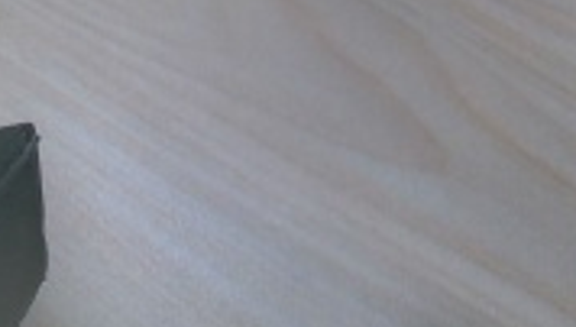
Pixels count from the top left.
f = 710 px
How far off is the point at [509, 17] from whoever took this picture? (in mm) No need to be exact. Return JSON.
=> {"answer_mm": 173}
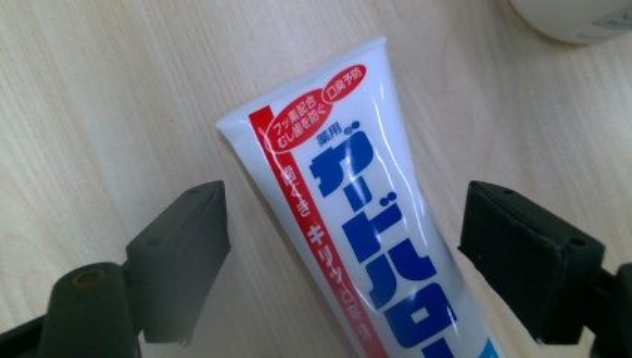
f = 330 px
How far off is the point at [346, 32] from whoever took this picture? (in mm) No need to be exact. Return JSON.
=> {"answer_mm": 124}
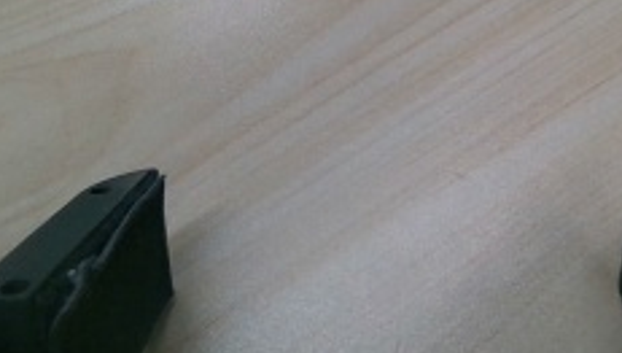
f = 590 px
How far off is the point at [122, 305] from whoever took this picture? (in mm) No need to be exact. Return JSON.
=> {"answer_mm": 78}
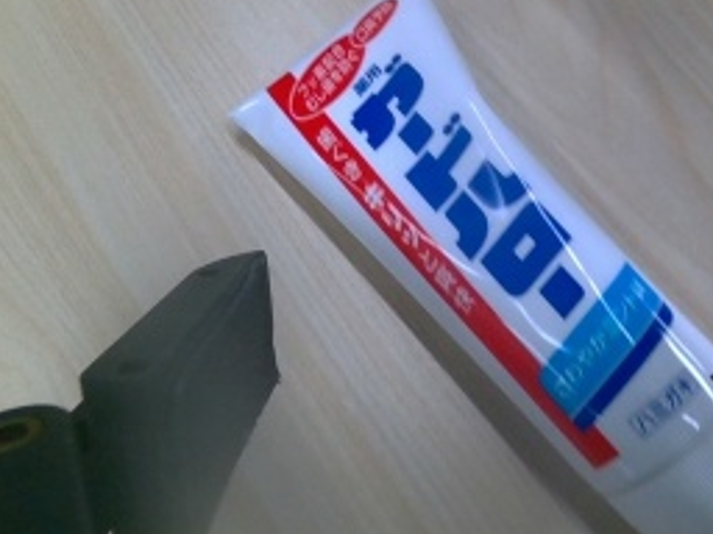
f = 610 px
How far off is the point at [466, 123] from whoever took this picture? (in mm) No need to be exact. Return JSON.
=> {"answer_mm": 132}
